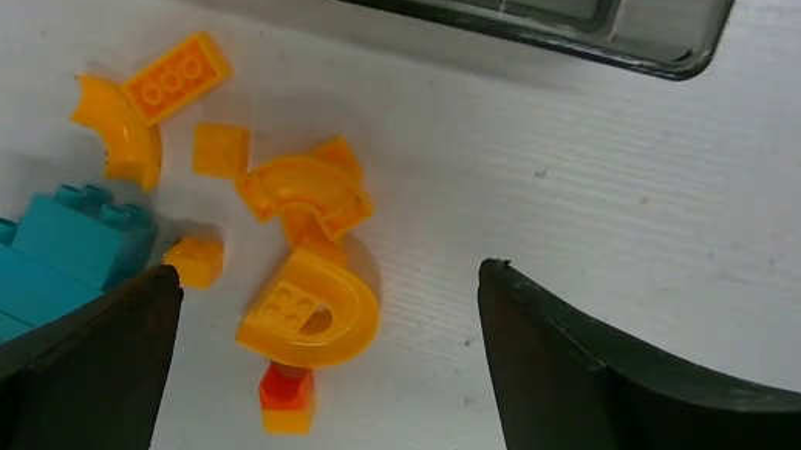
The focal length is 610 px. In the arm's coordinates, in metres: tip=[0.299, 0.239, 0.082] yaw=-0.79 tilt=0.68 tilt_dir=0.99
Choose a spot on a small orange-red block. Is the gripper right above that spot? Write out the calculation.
Small orange-red block: pixel (194, 68)
Going straight down, the gripper lands at: (355, 229)
Error right in the image ≈ -0.052 m
Error up in the image ≈ 0.050 m
Image right, in the arm's axes = (cos(yaw), sin(yaw)) = (cos(-0.79), sin(-0.79)) = (0.704, -0.710)
Image up, in the arm's axes = (-sin(yaw), cos(yaw)) = (0.710, 0.704)
Move = error right · image right + error up · image up = -0.052 · (0.704, -0.710) + 0.050 · (0.710, 0.704) = (-0.001, 0.072) m
Target = tip + move = (0.299, 0.239) + (-0.001, 0.072) = (0.298, 0.311) m
Distance to move = √((-0.001)² + 0.072²) = 0.072 m
Lined up (within 0.02 m)? 0.072 ≥ 0.02, so no
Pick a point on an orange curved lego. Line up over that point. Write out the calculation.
Orange curved lego: pixel (104, 110)
Going straight down, the gripper lands at: (355, 229)
Error right in the image ≈ -0.086 m
Error up in the image ≈ 0.037 m
Image right, in the arm's axes = (cos(yaw), sin(yaw)) = (cos(-0.79), sin(-0.79)) = (0.704, -0.710)
Image up, in the arm's axes = (-sin(yaw), cos(yaw)) = (0.710, 0.704)
Move = error right · image right + error up · image up = -0.086 · (0.704, -0.710) + 0.037 · (0.710, 0.704) = (-0.034, 0.087) m
Target = tip + move = (0.299, 0.239) + (-0.034, 0.087) = (0.265, 0.326) m
Distance to move = √((-0.034)² + 0.087²) = 0.093 m
Lined up before the move (within 0.02 m)? 0.093 ≥ 0.02, so no
